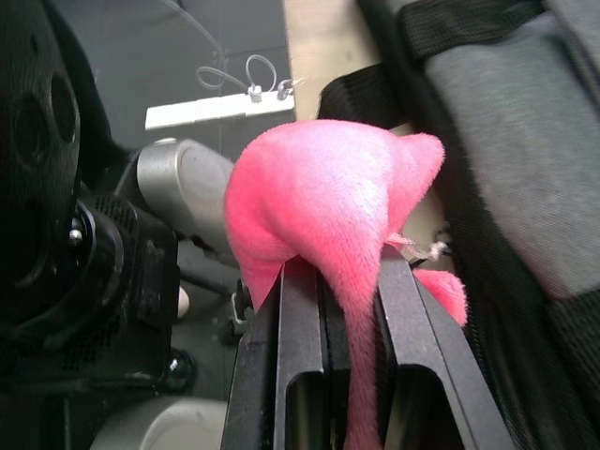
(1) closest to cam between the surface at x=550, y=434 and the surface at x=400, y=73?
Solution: surface at x=550, y=434
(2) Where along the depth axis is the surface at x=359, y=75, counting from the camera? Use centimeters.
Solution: 20.0
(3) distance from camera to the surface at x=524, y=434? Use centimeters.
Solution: 12.7
